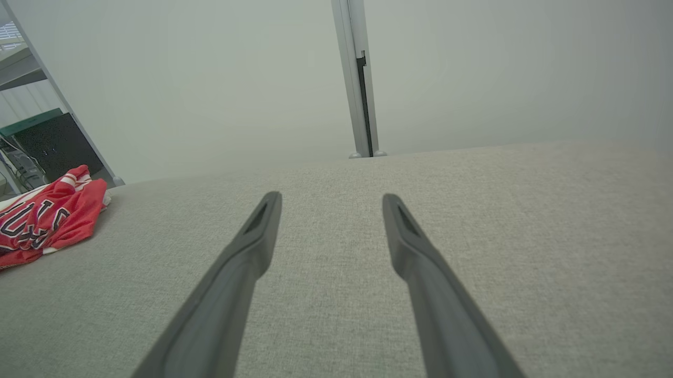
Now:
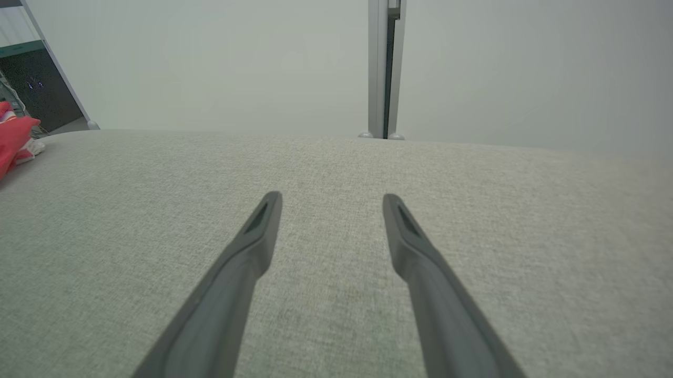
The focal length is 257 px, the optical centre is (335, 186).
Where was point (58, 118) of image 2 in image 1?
hidden
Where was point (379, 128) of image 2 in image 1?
[365, 148]
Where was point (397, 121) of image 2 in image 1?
[378, 140]
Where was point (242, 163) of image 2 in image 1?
[270, 188]
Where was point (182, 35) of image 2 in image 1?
[195, 97]
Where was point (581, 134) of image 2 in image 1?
[524, 129]
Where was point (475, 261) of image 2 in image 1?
[419, 219]
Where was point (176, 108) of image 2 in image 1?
[193, 155]
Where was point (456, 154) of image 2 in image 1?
[414, 161]
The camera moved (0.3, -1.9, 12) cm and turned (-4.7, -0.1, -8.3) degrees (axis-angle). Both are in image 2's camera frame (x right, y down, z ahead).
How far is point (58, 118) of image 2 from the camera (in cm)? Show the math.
Same point in image 1: hidden, so can't triangulate
Depth ≈ 152.7 cm
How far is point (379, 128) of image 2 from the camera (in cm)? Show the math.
Same point in image 1: (365, 148)
Lens distortion: small
Corrected for the turn = (365, 148) rotated by (4.7, 0.1, 8.3) degrees = (373, 131)
Parallax in x = 373 - 379 = -6 px, too small to triangulate
Depth ≈ 59.2 cm
